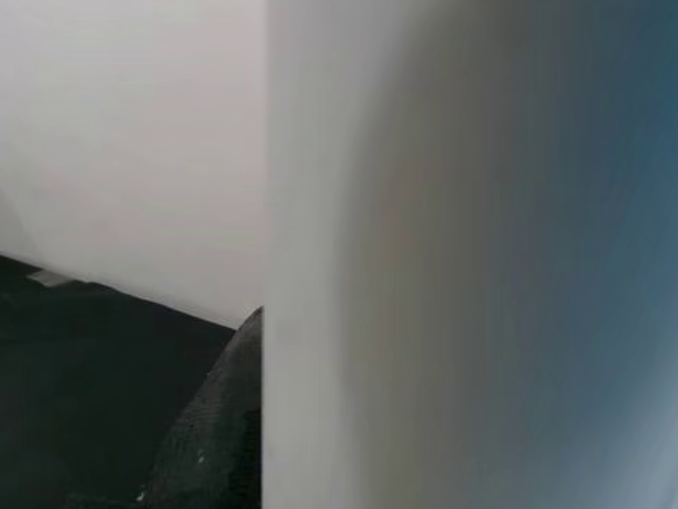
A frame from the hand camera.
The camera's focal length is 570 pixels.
<question>Distance of the spot at (645,439) relative to the leg located at (472,251)?
(A) 23.4 cm (B) 11.6 cm (C) 5.8 cm (D) 2.9 cm</question>
<answer>D</answer>
<question>distance from camera to the leg located at (472,251)?
(A) 9.7 cm (B) 26.3 cm (C) 16.0 cm (D) 5.9 cm</question>
<answer>D</answer>
<question>The spot at (645,439) is how far from the camera?
(A) 3.2 cm (B) 6.2 cm (C) 24.0 cm (D) 12.2 cm</question>
<answer>B</answer>
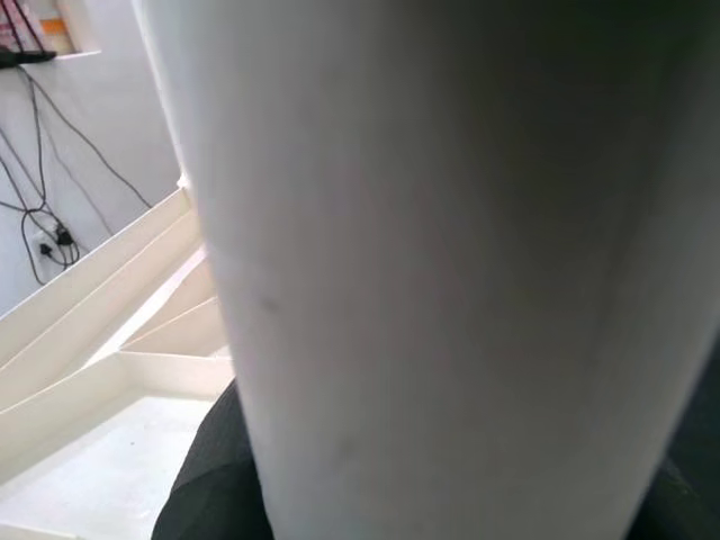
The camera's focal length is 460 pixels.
<question>Distance of the leg located at (450,271) relative to the spot at (398,249) in cm?</question>
<answer>0.6 cm.</answer>
<question>distance from camera to the spot at (294,415)?
(A) 6.2 cm (B) 1.9 cm (C) 3.5 cm</question>
<answer>A</answer>
<question>The spot at (266,404) is how far from the camera?
(A) 6.4 cm (B) 10.3 cm</question>
<answer>A</answer>
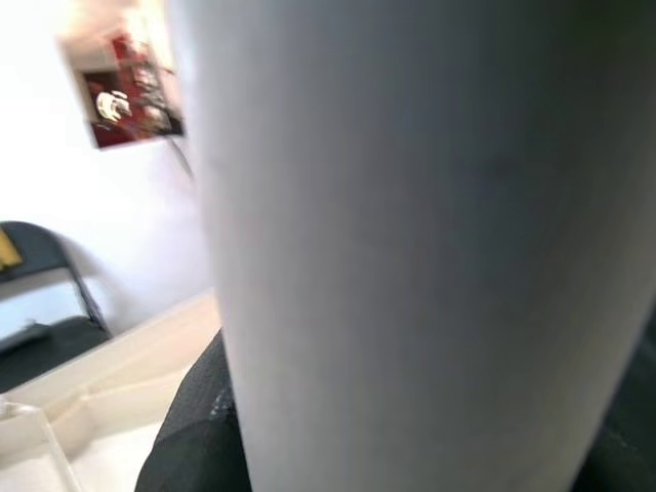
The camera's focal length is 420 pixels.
<question>Distance of the spot at (461,182) relative to the leg located at (410,247) in cm?</question>
<answer>0.9 cm.</answer>
<question>distance from camera to the spot at (420,460)?
(A) 6.1 cm (B) 9.6 cm</question>
<answer>A</answer>
<question>The leg located at (410,247) is how far from the camera?
(A) 4.9 cm (B) 10.2 cm (C) 2.4 cm (D) 1.2 cm</question>
<answer>A</answer>
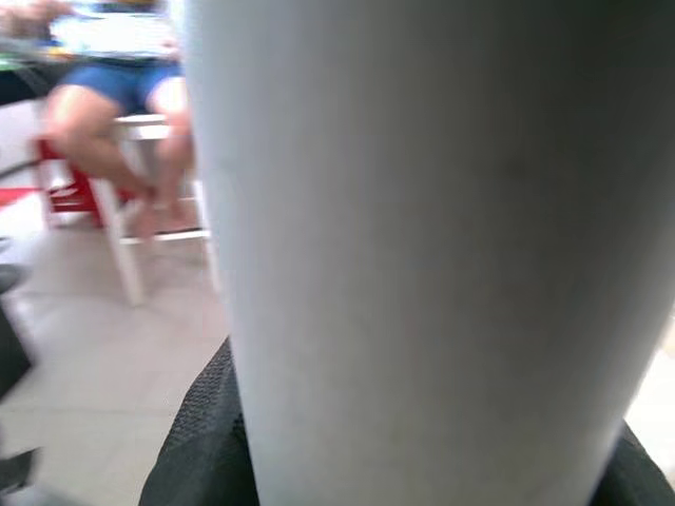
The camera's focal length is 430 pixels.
<question>Distance of the spot at (338,308) relative to the spot at (367,303) in cm?</question>
<answer>0.4 cm.</answer>
<question>distance from camera to the spot at (436,296)?
(A) 5.1 cm (B) 10.5 cm (C) 7.3 cm (D) 3.5 cm</question>
<answer>A</answer>
<question>The spot at (338,308) is how far from the camera?
(A) 3.1 cm (B) 5.4 cm</question>
<answer>B</answer>
